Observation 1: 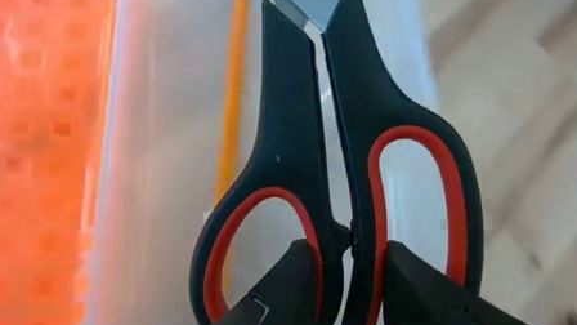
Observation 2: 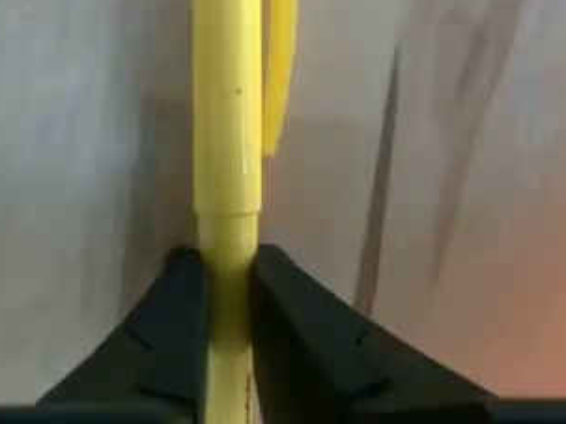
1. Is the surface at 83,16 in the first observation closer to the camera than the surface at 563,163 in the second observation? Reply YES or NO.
NO
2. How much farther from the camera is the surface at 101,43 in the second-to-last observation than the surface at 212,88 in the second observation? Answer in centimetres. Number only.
11.5
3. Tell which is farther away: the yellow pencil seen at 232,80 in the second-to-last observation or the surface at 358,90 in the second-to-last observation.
yellow pencil seen at 232,80 in the second-to-last observation
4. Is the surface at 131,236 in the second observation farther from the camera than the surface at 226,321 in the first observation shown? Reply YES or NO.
YES
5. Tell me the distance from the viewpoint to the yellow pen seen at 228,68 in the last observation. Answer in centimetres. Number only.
9.2
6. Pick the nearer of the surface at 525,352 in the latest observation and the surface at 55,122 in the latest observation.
surface at 55,122 in the latest observation
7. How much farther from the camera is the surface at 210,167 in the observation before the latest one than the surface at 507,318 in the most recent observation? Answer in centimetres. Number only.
7.8
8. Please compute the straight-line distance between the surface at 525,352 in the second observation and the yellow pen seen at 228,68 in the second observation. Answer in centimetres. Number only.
7.6
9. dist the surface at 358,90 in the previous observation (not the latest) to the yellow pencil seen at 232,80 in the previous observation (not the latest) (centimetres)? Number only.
12.2
